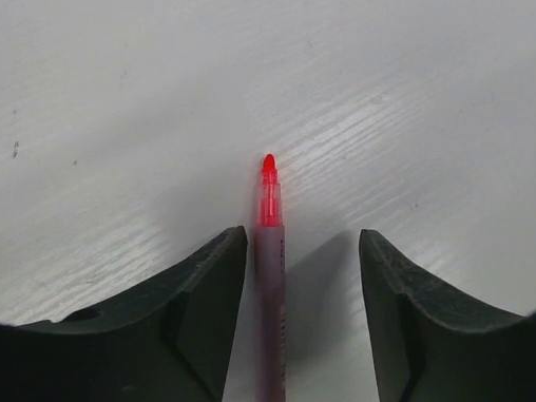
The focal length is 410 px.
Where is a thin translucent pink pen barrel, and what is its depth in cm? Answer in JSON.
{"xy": [269, 342], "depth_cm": 14.4}
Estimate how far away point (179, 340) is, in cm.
8.0
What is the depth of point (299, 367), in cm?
15.2
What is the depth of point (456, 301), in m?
0.080
